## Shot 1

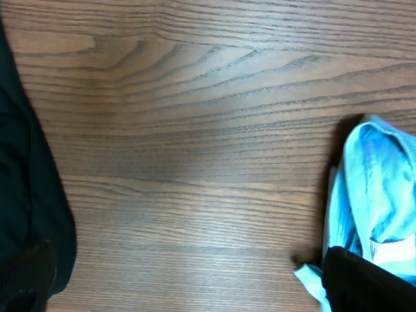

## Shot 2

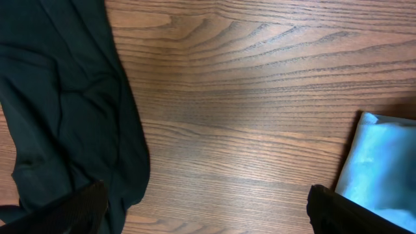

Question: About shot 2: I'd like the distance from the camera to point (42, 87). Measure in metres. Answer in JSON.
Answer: {"estimate_m": 0.251}

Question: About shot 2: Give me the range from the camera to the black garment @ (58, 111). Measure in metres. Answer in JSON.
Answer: {"estimate_m": 0.259}

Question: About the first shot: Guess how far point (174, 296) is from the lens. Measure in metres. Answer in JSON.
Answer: {"estimate_m": 0.306}

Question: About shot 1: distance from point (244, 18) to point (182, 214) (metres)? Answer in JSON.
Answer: {"estimate_m": 0.183}

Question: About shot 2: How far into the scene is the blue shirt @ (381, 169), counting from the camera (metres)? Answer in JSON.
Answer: {"estimate_m": 0.247}

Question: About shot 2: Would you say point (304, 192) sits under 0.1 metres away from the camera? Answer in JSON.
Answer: {"estimate": false}

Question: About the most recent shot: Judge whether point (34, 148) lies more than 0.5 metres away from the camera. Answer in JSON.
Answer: {"estimate": false}

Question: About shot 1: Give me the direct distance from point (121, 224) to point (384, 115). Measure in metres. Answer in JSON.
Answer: {"estimate_m": 0.266}

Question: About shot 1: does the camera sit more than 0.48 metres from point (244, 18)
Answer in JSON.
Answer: {"estimate": false}

